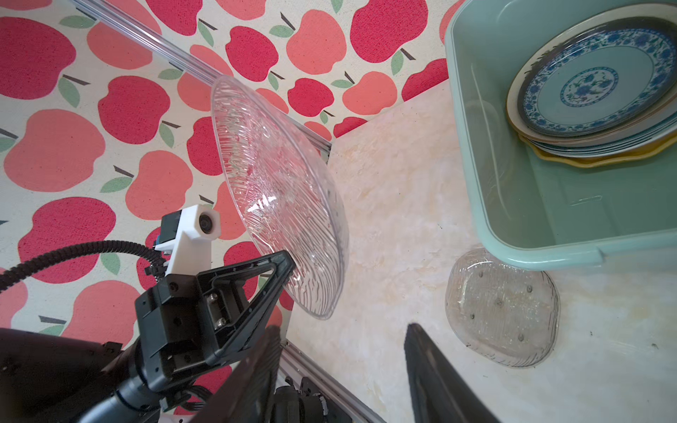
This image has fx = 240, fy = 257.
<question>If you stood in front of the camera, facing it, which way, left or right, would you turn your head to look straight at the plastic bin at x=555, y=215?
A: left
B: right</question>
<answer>A</answer>
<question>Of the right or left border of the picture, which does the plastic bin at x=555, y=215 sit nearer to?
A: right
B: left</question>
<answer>A</answer>
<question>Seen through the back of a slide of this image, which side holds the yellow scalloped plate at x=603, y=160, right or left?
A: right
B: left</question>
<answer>B</answer>
